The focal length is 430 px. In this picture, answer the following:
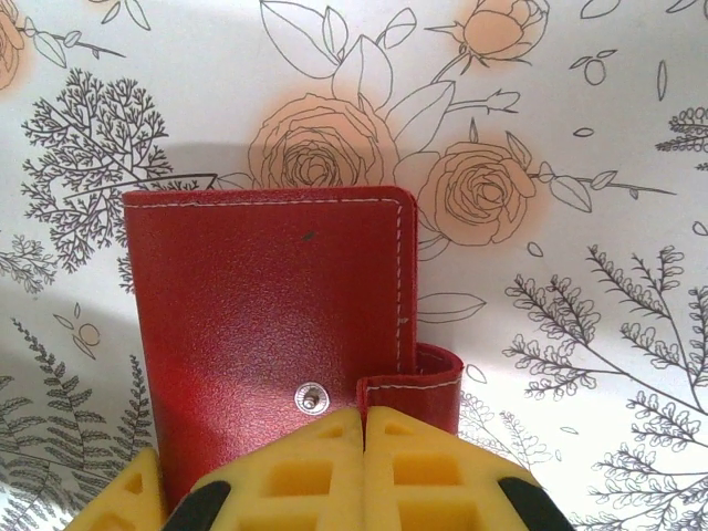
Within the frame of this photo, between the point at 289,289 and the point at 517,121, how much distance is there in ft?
0.223

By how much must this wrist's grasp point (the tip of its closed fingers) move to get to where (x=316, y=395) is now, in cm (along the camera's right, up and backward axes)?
(-1.1, 0.4, -1.1)

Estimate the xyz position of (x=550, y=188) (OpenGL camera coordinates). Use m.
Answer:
(0.048, 0.019, -0.106)

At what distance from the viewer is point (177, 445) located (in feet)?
0.382

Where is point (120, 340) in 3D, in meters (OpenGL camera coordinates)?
(-0.075, -0.024, -0.135)

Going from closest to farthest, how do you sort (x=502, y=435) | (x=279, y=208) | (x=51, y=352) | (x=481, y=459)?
(x=481, y=459) < (x=279, y=208) < (x=502, y=435) < (x=51, y=352)

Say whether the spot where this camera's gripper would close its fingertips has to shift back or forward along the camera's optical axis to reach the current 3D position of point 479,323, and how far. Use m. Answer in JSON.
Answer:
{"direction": "forward", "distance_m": 0.022}

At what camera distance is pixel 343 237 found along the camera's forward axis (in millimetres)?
95

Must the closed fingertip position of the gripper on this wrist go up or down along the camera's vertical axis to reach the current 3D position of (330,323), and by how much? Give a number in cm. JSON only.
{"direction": "up", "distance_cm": 2.2}

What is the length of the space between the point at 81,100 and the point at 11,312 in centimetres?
7.4

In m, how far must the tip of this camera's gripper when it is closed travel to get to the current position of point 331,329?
0.023

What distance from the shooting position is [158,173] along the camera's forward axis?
4.80 inches

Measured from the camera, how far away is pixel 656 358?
0.358ft

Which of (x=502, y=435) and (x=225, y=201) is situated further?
(x=502, y=435)

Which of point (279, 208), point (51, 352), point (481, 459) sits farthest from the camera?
point (51, 352)

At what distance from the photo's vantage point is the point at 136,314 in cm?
13.2

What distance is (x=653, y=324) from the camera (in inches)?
4.24

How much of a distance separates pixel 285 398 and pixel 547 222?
3.06 inches

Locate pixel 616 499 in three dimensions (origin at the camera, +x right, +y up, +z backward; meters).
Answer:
(0.072, -0.065, -0.118)

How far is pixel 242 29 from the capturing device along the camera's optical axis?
4.36 inches

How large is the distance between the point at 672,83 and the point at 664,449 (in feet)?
0.302

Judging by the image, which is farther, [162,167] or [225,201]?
[162,167]

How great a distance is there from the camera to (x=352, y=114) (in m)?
0.110

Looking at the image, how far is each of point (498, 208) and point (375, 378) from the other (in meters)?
0.052

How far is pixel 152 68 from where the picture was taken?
0.382 ft

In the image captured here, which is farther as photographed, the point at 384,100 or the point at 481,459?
the point at 384,100
